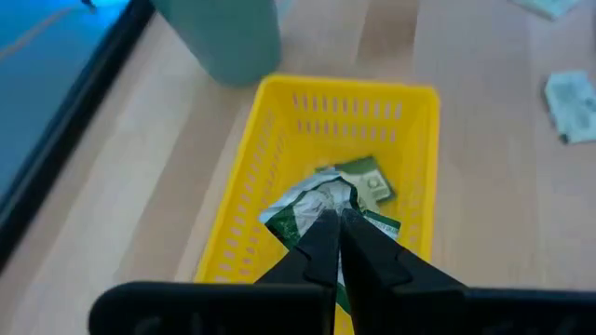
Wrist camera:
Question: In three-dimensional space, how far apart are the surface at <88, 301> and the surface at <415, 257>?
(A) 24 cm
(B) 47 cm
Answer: A

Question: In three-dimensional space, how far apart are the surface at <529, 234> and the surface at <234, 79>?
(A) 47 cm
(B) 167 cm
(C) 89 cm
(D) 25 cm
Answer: D

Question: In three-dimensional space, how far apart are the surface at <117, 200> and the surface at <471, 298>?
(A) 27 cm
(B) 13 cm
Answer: A

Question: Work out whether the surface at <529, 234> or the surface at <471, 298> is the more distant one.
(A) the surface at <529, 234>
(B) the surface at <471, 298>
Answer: A

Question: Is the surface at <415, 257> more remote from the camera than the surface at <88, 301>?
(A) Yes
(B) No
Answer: B

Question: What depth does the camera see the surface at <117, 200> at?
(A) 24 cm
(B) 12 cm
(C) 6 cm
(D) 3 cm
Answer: A

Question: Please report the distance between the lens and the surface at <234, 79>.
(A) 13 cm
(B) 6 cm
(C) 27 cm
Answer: C

